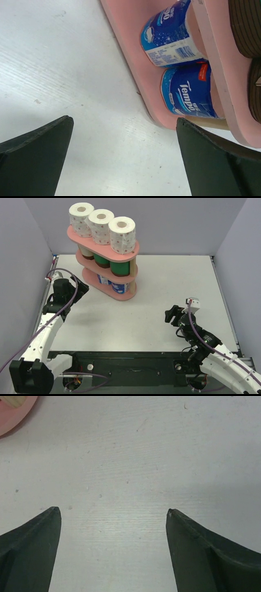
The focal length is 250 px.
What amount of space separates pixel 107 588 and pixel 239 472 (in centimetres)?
19.3

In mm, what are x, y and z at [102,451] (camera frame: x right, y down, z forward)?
(-37, -56, 328)

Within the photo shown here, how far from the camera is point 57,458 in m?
0.34

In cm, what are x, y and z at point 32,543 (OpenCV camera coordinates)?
(-3.9, 1.9, 9.7)

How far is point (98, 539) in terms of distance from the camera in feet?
0.99

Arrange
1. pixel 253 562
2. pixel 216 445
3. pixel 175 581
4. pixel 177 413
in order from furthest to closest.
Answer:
pixel 177 413 > pixel 216 445 > pixel 175 581 > pixel 253 562

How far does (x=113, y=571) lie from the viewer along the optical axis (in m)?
0.29

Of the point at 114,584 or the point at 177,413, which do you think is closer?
the point at 114,584

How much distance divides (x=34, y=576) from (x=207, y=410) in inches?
10.74

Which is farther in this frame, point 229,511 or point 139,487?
point 139,487

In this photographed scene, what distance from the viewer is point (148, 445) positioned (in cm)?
31.2

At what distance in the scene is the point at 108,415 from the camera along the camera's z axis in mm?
338

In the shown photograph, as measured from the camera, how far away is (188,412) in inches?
12.08

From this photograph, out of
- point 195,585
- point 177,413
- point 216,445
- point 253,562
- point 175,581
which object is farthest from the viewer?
point 177,413

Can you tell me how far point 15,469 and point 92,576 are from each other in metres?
0.20

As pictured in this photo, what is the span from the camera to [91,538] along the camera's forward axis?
11.96 inches

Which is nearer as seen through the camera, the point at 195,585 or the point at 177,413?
the point at 195,585

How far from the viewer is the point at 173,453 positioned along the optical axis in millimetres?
300

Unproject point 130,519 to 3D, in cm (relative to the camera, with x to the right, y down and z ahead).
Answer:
(0.0, 2.9, 29.6)

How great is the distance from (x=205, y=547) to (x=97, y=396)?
316 millimetres

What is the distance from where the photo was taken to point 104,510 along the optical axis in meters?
0.31

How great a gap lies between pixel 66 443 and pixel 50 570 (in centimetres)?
25.3

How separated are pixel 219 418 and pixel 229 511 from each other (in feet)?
0.36
